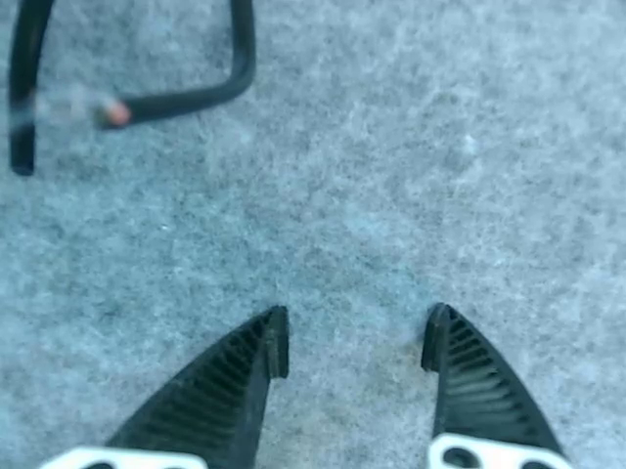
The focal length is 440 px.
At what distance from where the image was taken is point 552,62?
0.108m

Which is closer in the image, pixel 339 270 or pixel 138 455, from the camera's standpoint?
pixel 138 455

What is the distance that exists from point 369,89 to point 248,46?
0.031 m

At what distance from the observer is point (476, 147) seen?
111 millimetres

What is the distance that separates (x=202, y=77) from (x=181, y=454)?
82mm

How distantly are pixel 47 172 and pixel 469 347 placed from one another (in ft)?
0.354

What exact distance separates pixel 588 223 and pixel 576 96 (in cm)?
3.2

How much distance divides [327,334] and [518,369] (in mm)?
53

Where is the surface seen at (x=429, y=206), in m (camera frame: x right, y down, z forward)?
(0.027, -0.007, 0.113)

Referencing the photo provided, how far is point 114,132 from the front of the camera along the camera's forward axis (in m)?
0.109

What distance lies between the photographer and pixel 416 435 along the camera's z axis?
12.2cm

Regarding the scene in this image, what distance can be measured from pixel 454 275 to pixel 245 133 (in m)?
0.065

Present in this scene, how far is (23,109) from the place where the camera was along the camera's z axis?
0.353ft

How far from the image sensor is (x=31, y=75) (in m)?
0.106

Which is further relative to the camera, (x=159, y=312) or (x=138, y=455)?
(x=159, y=312)

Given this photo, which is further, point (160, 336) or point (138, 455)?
point (160, 336)

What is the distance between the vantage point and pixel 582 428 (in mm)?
123

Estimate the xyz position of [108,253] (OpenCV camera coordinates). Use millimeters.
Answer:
(-56, 5, 114)

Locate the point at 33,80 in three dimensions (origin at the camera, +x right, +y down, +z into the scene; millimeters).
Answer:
(-70, -37, 107)

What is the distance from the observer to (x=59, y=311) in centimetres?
11.6

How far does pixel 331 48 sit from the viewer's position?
0.107 meters
